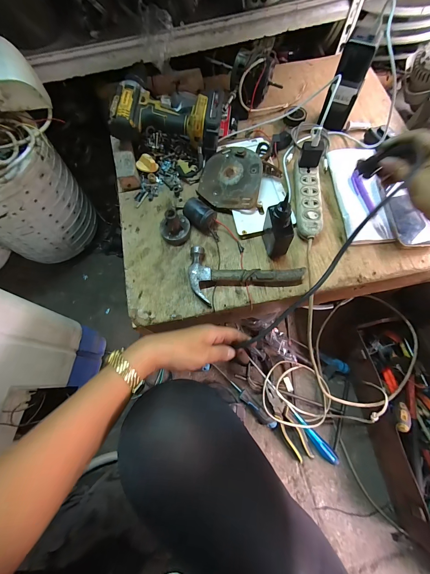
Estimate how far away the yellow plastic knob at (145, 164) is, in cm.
54.4
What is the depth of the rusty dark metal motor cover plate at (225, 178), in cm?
51.4
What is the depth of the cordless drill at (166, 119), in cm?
52.3
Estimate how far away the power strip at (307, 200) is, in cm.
49.8
